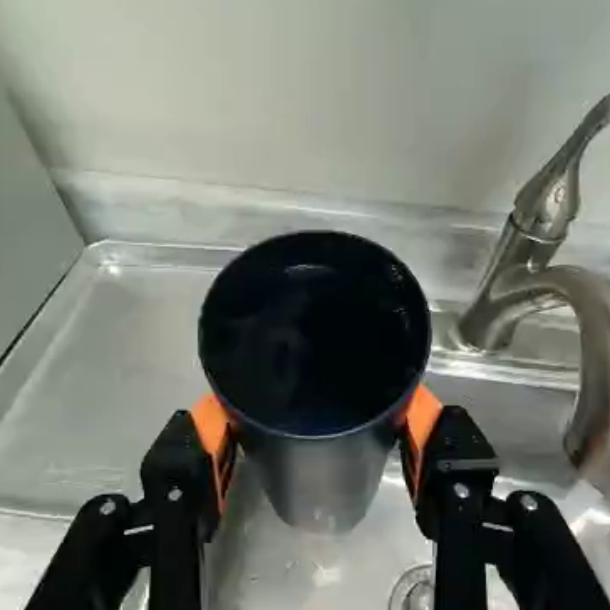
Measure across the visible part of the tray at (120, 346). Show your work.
Physical span ≈ 31.8 cm
Opposite edges: (16, 511), (184, 247)
Span in the image = √((184 − 16)² + (511 − 247)²) = 313 px
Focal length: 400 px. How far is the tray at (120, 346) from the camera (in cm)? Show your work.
Distance from the camera = focal length × physical span ÷ span in the image = 400 × 31.8 ÷ 313 = 40.6 cm
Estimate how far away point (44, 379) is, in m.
0.408
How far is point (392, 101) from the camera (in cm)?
37.8
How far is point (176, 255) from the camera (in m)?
0.510
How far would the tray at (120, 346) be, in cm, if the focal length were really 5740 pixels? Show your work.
Distance from the camera = focal length × physical span ÷ span in the image = 5740 × 31.8 ÷ 313 = 583.2 cm
